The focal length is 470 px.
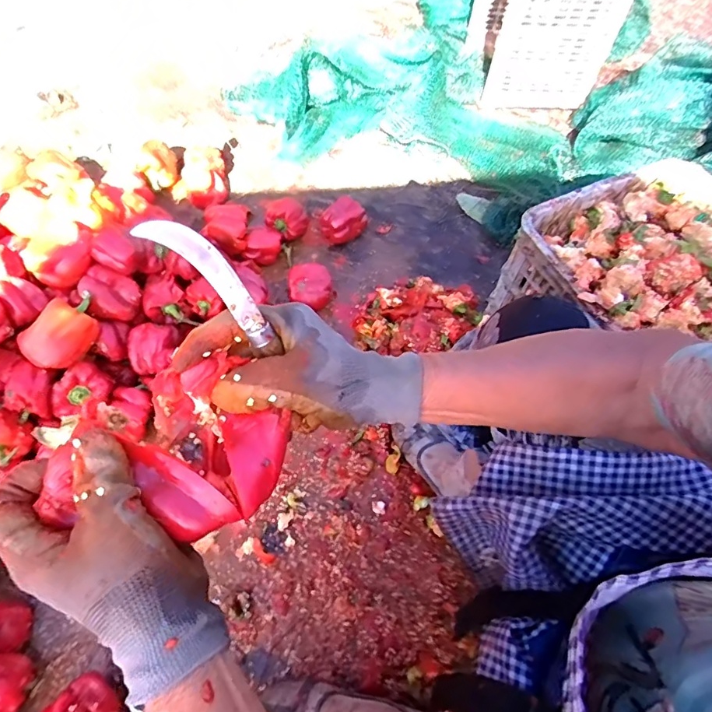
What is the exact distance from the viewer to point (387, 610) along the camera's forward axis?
2.059 ft

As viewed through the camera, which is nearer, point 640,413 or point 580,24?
point 640,413

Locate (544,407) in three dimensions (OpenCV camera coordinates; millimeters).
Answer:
(125, 34, 310)

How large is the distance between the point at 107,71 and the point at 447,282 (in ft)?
3.040

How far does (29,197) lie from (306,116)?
22.09 inches

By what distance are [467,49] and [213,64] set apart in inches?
22.89

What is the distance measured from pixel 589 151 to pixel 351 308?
497 mm

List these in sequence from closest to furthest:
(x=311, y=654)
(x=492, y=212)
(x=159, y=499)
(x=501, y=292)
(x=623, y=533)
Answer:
(x=159, y=499) < (x=623, y=533) < (x=311, y=654) < (x=501, y=292) < (x=492, y=212)

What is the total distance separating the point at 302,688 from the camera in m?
0.552

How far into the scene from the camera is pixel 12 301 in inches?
26.32

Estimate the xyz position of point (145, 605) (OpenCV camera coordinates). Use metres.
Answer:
(-0.104, 0.123, 0.230)

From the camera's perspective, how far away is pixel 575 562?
14.90 inches

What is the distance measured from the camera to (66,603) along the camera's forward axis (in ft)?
0.771

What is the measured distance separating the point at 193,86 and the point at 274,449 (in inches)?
42.90

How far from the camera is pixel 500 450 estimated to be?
40.2 cm

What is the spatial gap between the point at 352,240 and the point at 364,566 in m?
0.604

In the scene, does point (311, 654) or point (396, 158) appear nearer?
point (311, 654)

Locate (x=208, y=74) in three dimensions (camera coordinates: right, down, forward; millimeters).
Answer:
(-344, -656, 1080)

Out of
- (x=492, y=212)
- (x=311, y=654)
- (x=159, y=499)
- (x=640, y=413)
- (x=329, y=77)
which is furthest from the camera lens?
(x=329, y=77)

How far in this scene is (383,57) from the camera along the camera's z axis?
3.199 ft

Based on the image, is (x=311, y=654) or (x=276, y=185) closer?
(x=311, y=654)

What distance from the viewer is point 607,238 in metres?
0.555

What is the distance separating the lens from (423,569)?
649mm
